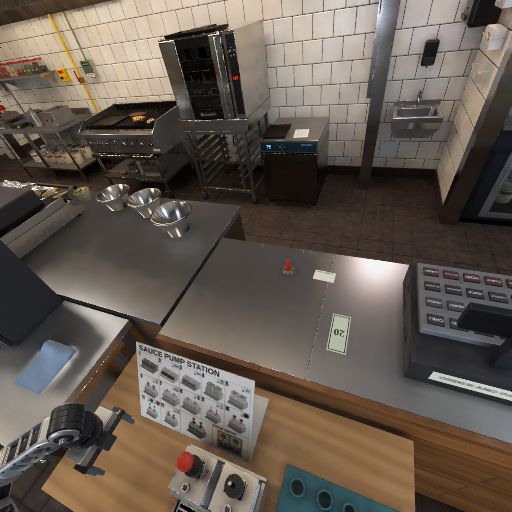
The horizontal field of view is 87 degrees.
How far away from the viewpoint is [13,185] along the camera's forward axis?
238.9 cm

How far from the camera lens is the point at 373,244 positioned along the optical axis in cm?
254.6

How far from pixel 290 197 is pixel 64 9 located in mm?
3614

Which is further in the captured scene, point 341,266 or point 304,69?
point 304,69

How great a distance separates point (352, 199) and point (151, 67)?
9.985 feet

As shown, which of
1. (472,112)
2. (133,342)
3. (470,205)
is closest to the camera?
(133,342)

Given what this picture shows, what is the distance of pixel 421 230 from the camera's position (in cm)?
259.4

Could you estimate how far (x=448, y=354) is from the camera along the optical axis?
2.541 feet

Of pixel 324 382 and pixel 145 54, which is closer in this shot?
pixel 324 382

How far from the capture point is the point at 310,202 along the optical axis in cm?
310.0

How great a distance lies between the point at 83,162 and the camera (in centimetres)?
445.3

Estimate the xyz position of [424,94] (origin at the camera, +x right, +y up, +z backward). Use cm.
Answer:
(167.8, 160.8, -267.9)

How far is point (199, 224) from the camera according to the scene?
159.8 cm

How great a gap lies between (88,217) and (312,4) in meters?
2.758

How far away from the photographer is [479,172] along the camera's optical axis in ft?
7.236

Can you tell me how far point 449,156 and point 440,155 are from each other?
366mm

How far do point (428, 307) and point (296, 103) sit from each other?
118.18 inches

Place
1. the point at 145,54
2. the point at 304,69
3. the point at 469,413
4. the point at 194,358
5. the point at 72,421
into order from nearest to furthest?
the point at 72,421, the point at 469,413, the point at 194,358, the point at 304,69, the point at 145,54

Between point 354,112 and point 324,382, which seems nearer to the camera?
point 324,382

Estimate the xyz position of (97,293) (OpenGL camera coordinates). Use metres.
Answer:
(-0.765, -0.181, -1.299)

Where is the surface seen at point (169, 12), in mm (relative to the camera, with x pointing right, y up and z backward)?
(-952, 2681, -2961)

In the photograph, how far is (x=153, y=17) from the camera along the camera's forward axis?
10.006 feet

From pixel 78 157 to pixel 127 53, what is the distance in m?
1.842
